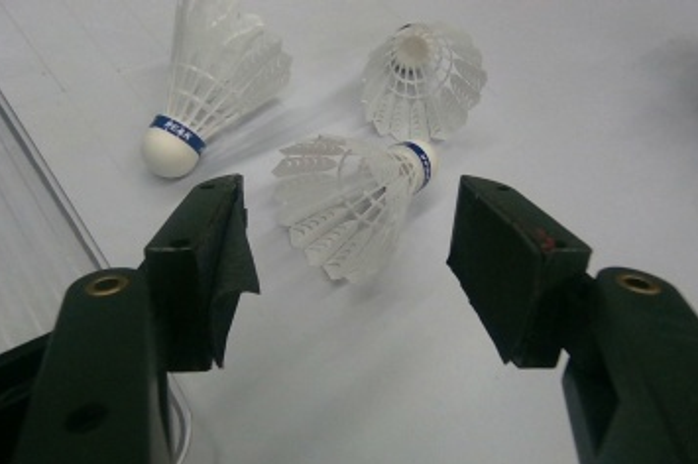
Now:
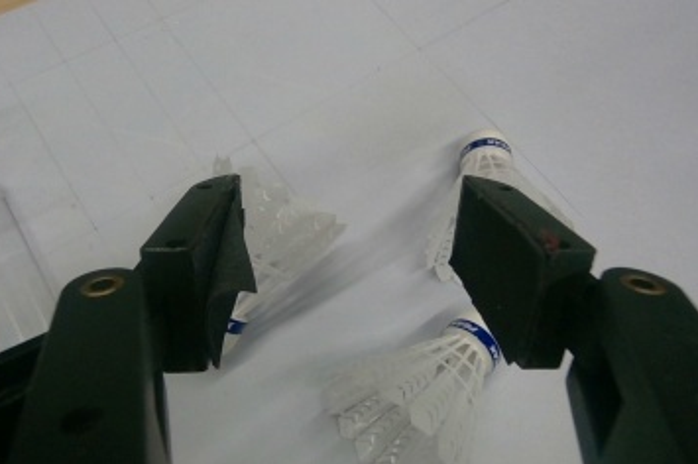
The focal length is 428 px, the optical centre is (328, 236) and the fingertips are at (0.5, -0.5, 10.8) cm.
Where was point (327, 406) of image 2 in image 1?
[279, 221]
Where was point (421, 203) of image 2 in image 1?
[359, 85]
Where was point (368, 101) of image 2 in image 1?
[313, 14]
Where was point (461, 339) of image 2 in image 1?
[396, 150]
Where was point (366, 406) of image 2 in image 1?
[315, 220]
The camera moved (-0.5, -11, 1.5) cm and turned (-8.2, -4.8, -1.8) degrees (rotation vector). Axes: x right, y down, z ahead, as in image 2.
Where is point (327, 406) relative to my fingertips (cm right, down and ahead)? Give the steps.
Same point in image 1: (279, 221)
Lens distortion: small
Without the rotation = (279, 221) rotated by (8.2, 4.8, 1.8) degrees = (316, 158)
Disparity in y = 158 - 406 = -248 px
Pixels from centre = 158 - 236 = -78 px
Depth = (focal length × move down - pixels from centre × move ahead) / disparity = (428 × (-11) - (-78) × 1.5) / (-248) = (-4708 - (-117)) / (-248) = -4591 / (-248) = 18.5 cm
Right of the camera = (x - centre x) × depth / focal length = (327 - 328) × 18.5 / 428 = 0.0 cm
Down from the camera = (y - centre y) × depth / focal length = (406 - 236) × 18.5 / 428 = 7.3 cm
From the fingertips = (right, down, depth) - fingertips = (0.0, 7.3, 18.5) - (0.5, -0.5, 10.8) = (-0.5, 7.8, 7.7) cm
Between the fingers? no
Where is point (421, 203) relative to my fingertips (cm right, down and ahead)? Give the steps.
Same point in image 1: (359, 85)
Lens distortion: small
Without the rotation = (359, 85) rotated by (8.2, 4.8, 1.8) degrees = (405, 12)
Disparity in y = 12 - 203 = -191 px
Pixels from centre = 12 - 236 = -224 px
Depth = (focal length × move down - pixels from centre × move ahead) / disparity = (428 × (-11) - (-224) × 1.5) / (-191) = (-4708 - (-336)) / (-191) = -4372 / (-191) = 22.9 cm
Right of the camera = (x - centre x) × depth / focal length = (421 - 328) × 22.9 / 428 = 5.0 cm
Down from the camera = (y - centre y) × depth / focal length = (203 - 236) × 22.9 / 428 = -1.8 cm
From the fingertips = (right, down, depth) - fingertips = (5.0, -1.8, 22.9) - (0.5, -0.5, 10.8) = (4.5, -1.3, 12.1) cm
Between the fingers? no
